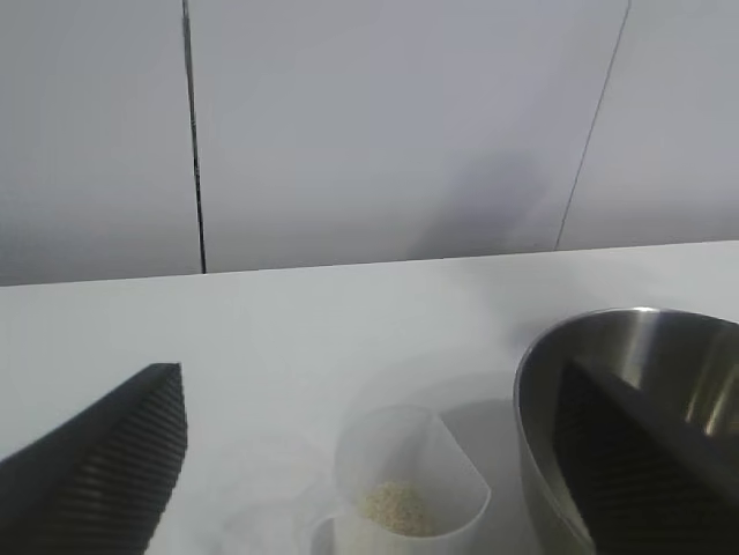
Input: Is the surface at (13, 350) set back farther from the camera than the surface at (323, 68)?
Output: No
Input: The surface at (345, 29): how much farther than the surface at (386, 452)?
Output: About 13.8 centimeters further away.
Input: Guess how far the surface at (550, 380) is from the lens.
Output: About 32.3 centimeters.
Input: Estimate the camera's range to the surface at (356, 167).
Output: That's 56.1 centimeters.
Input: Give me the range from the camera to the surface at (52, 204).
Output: 52.4 centimeters.
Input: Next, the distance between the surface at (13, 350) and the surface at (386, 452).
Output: Just about 27.1 centimeters.
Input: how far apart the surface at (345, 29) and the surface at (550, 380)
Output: Roughly 33.4 centimeters in a straight line.
